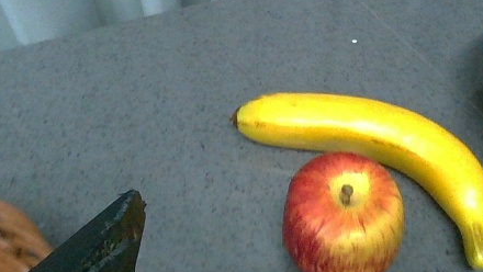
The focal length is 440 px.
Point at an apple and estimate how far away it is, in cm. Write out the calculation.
Pixel: (344, 208)
Endpoints: (283, 219), (403, 219)
Size in pixels = 403 - 283 = 120 px
Real size ≈ 6.2 cm
Depth = focal length * real size / size in pixels = 440 * 6.2 / 120 = 22.7 cm
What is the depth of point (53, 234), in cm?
27.3
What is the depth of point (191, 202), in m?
0.294
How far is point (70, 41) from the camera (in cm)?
42.0
